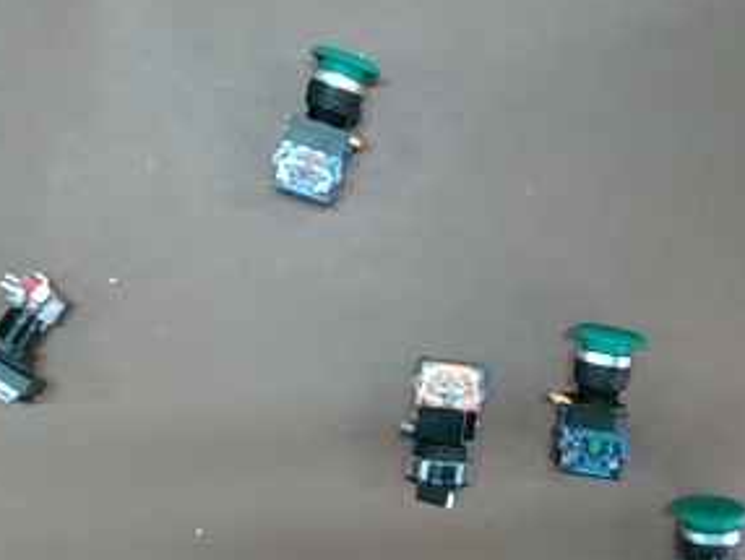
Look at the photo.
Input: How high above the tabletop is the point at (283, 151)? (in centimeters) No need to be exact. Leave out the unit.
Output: 2
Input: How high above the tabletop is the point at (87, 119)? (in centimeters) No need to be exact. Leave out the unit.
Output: 0
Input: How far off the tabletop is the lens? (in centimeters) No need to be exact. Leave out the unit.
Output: 54
